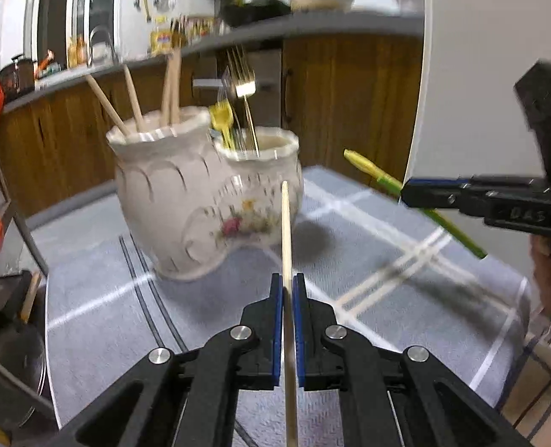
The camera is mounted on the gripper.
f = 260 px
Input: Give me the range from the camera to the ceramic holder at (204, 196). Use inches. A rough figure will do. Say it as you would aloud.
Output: Eight inches.
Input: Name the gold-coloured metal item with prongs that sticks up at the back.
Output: a fork
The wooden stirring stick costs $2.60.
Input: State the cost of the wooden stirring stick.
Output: $2.60
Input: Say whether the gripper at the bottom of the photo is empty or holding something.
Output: It is holding a thin, light-coloured stick.
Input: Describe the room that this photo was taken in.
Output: It looks like a kitchen, with wooden cabinets and a counter in the background.
